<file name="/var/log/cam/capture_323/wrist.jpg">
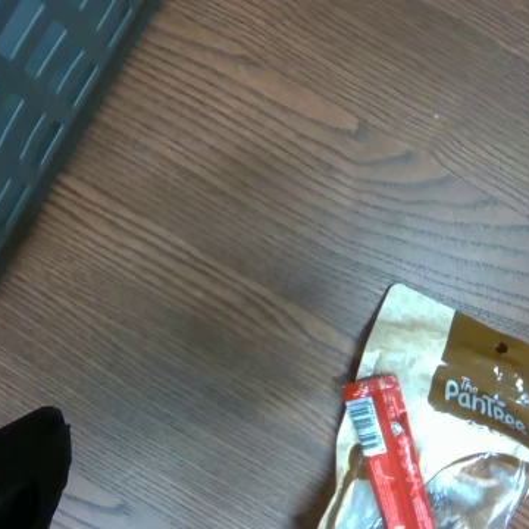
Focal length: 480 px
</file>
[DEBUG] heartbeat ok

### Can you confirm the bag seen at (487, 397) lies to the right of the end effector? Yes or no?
yes

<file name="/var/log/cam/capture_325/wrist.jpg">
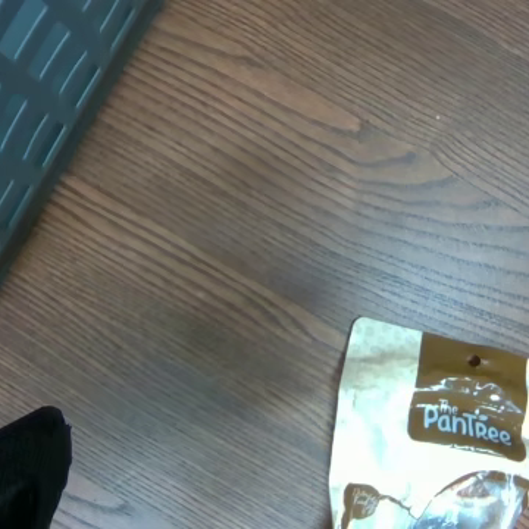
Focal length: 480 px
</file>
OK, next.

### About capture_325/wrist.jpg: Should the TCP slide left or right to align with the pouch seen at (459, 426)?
right

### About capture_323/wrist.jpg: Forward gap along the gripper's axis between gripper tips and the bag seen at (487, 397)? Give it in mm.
150 mm

